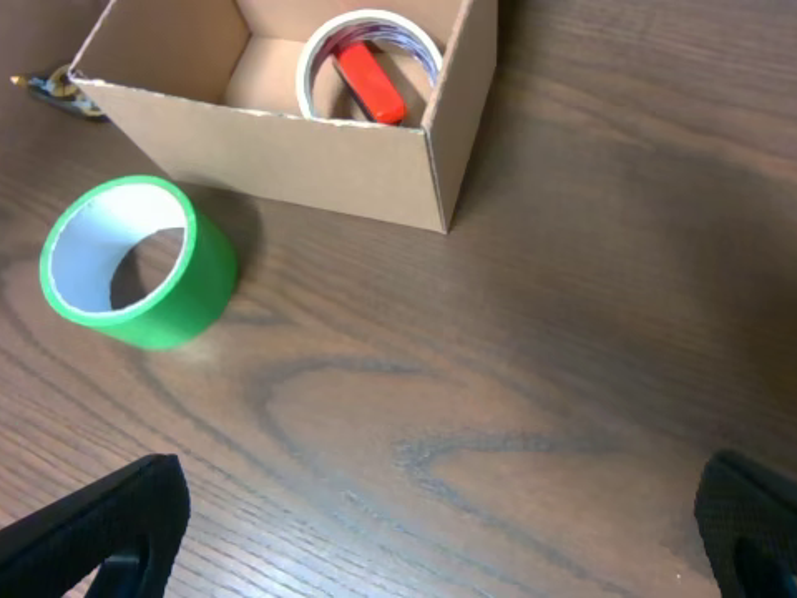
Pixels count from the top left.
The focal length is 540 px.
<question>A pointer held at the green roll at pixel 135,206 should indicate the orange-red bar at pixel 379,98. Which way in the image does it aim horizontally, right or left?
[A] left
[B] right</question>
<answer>B</answer>
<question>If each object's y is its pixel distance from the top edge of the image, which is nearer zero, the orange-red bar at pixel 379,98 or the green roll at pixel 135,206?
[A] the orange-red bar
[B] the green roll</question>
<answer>A</answer>
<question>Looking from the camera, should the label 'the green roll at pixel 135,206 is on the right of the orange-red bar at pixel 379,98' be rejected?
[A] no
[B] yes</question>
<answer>B</answer>
